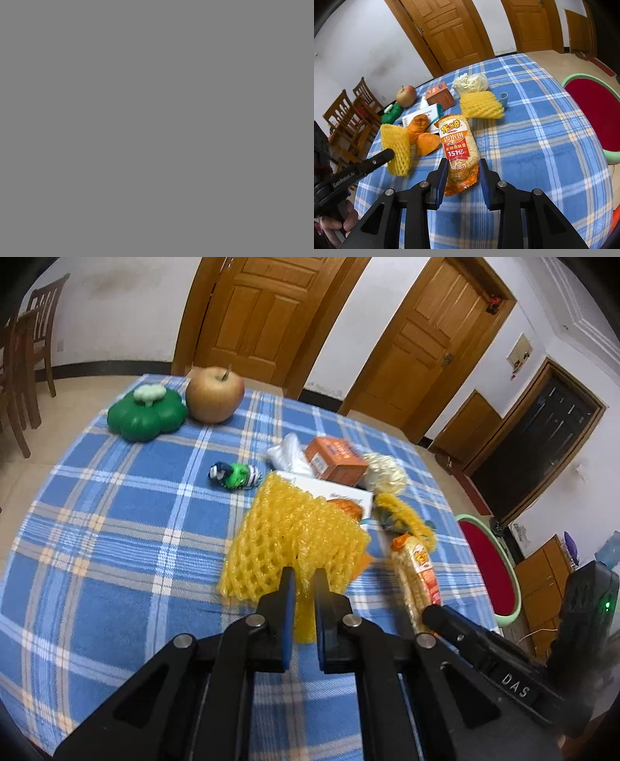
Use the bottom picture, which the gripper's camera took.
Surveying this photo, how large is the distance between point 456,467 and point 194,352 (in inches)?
115.18

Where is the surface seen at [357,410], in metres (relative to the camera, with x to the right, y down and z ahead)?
(0.463, -0.951, 2.028)

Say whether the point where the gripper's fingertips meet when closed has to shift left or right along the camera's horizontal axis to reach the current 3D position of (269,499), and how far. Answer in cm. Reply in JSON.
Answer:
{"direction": "left", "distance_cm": 2.0}

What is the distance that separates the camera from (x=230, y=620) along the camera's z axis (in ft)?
0.44

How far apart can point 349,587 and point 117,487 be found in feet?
0.70

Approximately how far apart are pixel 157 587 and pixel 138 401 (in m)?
0.19

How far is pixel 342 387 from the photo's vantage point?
1.63 meters

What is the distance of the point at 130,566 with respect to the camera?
0.12 meters

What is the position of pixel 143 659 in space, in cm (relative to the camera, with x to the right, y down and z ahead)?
(-9.5, 8.4, 9.4)

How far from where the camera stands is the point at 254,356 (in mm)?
1511

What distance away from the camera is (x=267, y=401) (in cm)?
33.4

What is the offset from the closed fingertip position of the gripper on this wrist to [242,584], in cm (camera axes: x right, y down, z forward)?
(-3.4, 0.3, -1.4)

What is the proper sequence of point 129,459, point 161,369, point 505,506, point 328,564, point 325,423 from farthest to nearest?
point 505,506 → point 161,369 → point 325,423 → point 129,459 → point 328,564

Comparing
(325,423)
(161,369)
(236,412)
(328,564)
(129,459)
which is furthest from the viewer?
(161,369)

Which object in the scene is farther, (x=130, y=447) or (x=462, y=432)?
(x=462, y=432)

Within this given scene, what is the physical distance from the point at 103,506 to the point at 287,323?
1806 millimetres

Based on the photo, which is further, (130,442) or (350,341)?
(350,341)

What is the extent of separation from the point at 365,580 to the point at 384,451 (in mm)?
264

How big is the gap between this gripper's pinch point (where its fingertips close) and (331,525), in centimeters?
3.1

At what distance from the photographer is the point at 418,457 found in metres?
0.44

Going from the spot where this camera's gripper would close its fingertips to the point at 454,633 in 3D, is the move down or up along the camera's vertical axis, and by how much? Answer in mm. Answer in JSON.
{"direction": "down", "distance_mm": 46}

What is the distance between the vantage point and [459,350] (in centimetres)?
148.3

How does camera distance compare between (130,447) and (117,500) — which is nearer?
(117,500)

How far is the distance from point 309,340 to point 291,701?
1.81 m

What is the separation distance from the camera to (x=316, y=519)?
0.13 meters

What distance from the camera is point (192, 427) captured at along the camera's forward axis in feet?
0.76

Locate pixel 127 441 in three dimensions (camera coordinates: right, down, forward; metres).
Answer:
(-0.182, -0.073, 0.182)
